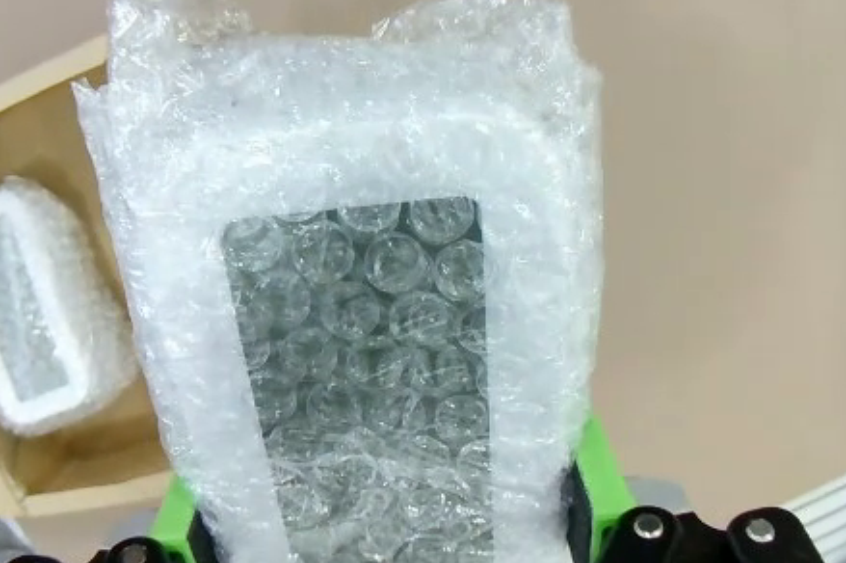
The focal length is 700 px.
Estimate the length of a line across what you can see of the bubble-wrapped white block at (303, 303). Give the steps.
Physical span ≈ 7.7 cm
Endpoints: (130, 303), (598, 303)
Span in the image = 598 - 130 = 468 px
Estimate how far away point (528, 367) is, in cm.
11.3
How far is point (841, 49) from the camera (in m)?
0.382
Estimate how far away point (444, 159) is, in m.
0.101
